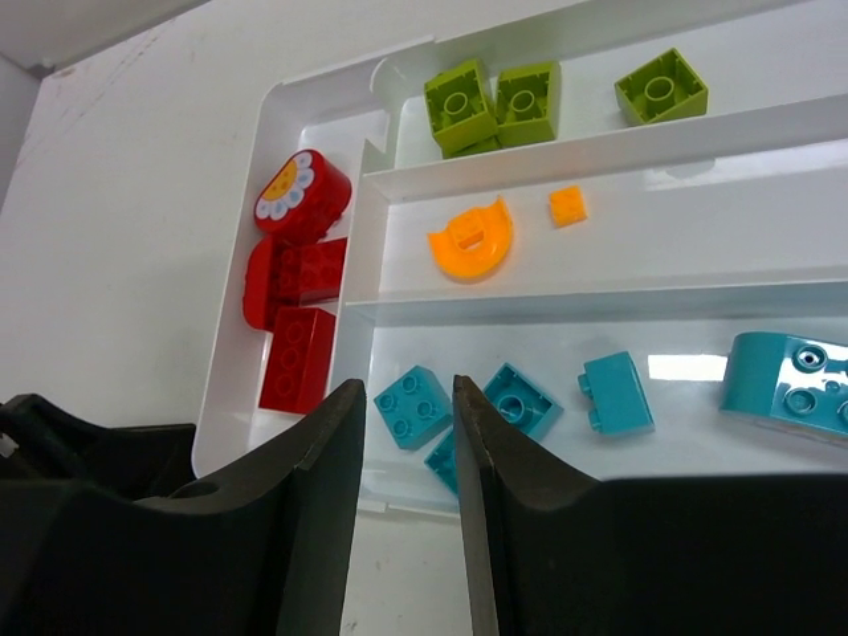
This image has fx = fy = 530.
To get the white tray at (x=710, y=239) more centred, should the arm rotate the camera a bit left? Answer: No
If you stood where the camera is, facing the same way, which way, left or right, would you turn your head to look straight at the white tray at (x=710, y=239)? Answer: Right
